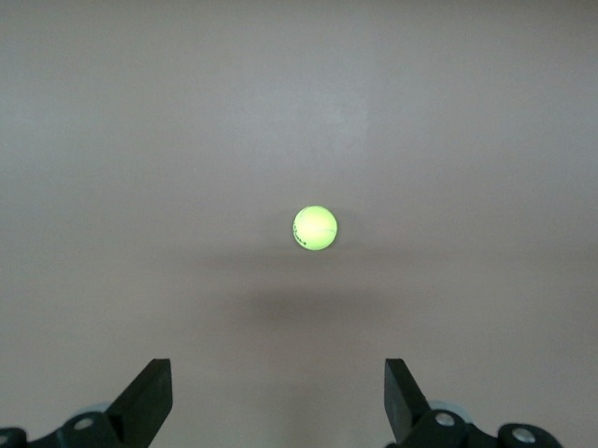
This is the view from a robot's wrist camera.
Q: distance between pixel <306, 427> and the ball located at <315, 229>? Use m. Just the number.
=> 0.364
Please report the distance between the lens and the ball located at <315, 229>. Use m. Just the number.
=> 0.517
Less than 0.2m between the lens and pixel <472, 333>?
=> no
